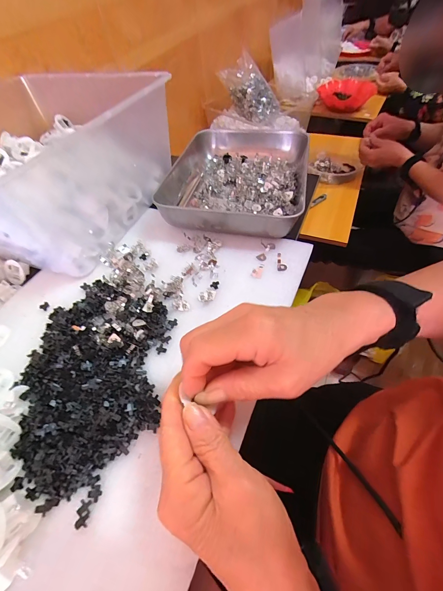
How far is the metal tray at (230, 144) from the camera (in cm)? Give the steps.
Opposite edges: (154, 194), (305, 194)
True span ≈ 23.4 cm
Span in the image = 305 − 154 = 151 px
Focal length ≈ 270 px
Depth = focal length × true span ÷ span in the image = 270 × 23.4 ÷ 151 = 41.8 cm
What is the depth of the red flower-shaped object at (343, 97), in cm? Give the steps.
Opposite edges: (317, 93), (376, 93)
True span ≈ 27.0 cm
Span in the image = 376 − 317 = 59 px
Depth = focal length × true span ÷ span in the image = 270 × 27.0 ÷ 59 = 123.6 cm
